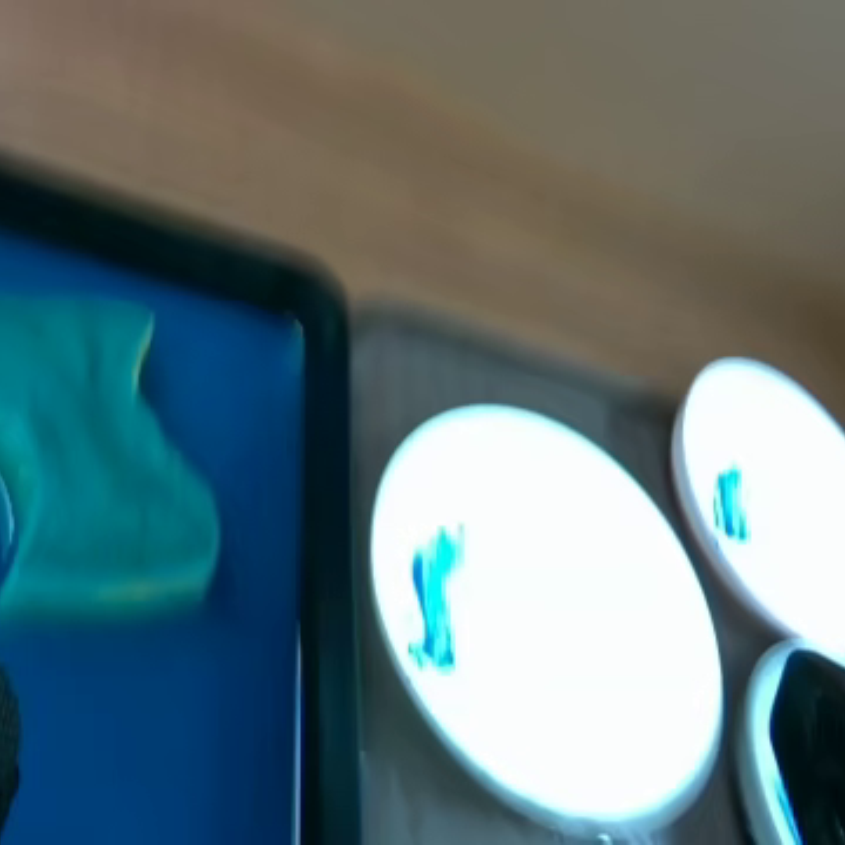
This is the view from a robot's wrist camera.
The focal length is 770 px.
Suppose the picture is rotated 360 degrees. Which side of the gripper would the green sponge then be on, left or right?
left
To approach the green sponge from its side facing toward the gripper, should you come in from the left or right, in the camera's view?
right
